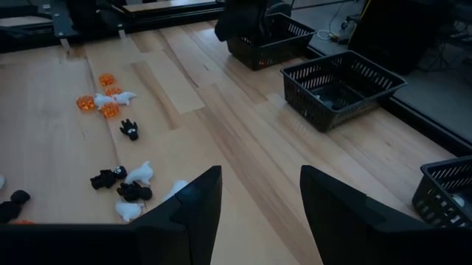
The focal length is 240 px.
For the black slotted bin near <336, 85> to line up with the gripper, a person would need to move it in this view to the left.
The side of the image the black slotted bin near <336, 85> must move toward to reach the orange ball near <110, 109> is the left.
